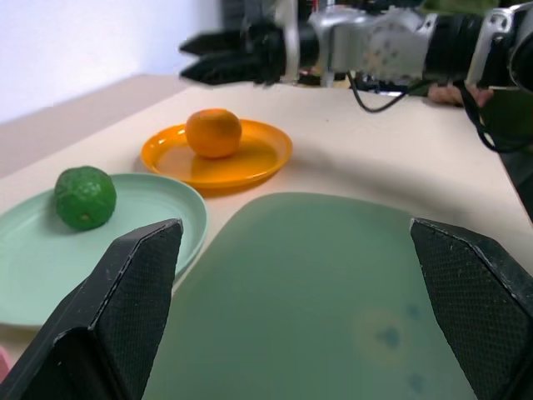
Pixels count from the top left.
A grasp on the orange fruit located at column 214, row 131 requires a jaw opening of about 7.2cm.
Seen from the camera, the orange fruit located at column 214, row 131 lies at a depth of 40.7cm.
